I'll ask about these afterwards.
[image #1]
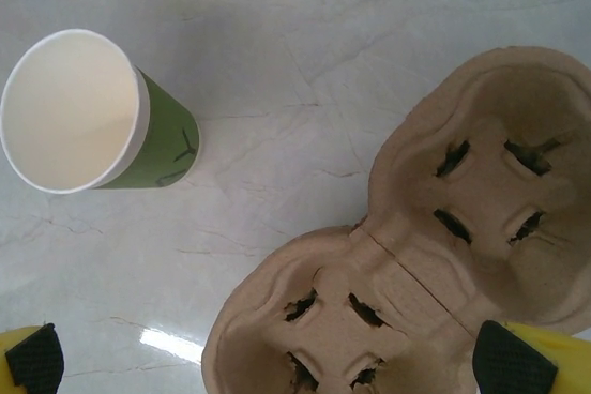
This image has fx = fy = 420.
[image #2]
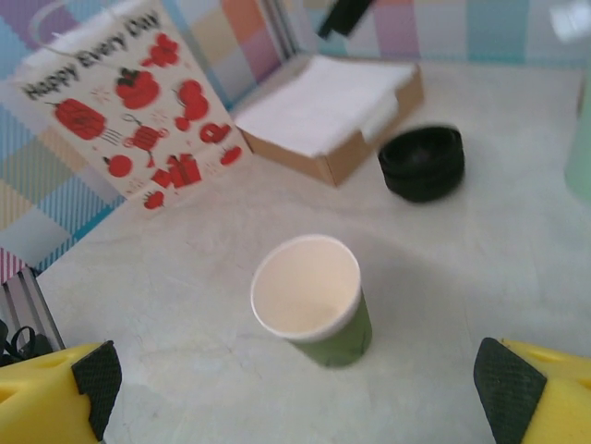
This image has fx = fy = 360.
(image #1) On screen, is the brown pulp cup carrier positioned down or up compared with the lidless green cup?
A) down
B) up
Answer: A
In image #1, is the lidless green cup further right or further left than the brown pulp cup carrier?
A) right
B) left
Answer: B
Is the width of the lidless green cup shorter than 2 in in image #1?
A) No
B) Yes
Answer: A
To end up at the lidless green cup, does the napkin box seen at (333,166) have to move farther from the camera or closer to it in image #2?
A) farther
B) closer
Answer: B
